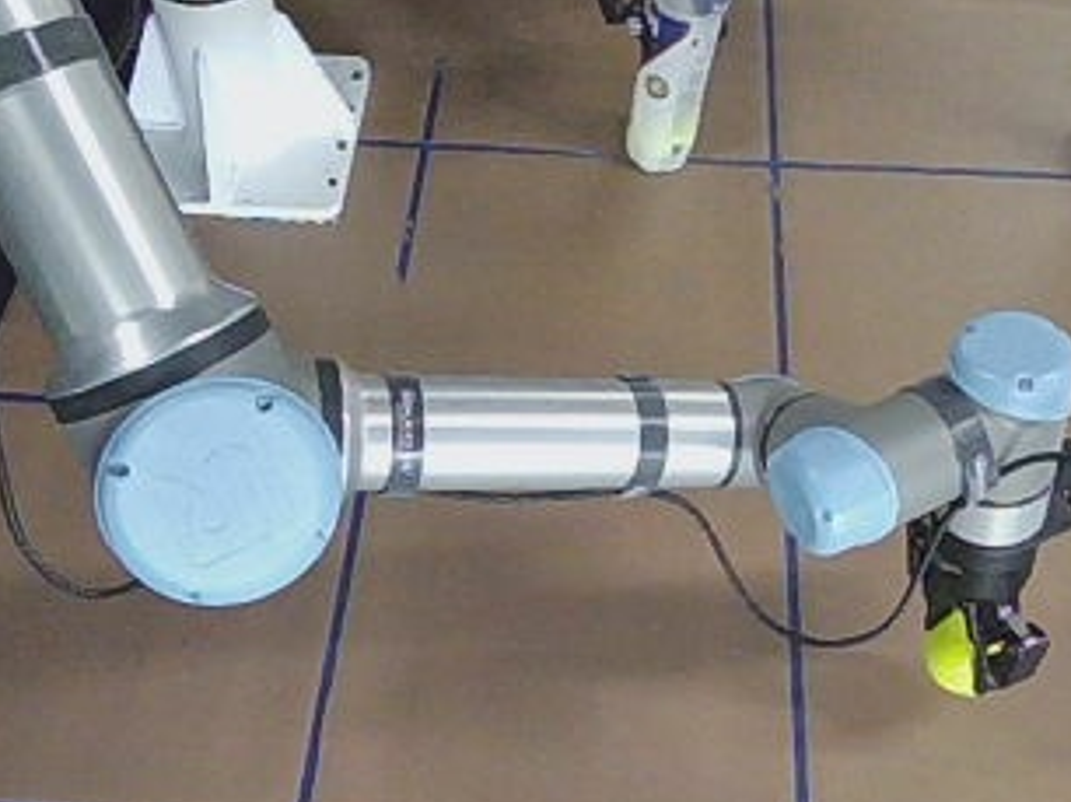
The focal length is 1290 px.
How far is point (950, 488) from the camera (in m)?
0.782
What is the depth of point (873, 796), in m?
1.039
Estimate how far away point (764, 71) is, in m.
1.565
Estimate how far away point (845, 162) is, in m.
1.470
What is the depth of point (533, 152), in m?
1.480
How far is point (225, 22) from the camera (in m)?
1.291
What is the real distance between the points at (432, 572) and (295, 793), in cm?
22.9
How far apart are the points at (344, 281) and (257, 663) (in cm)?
44.4
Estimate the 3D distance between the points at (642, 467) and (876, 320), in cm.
57.5
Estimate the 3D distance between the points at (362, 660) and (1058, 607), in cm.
61.3
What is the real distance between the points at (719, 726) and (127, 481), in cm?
61.9
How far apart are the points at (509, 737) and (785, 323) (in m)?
0.535
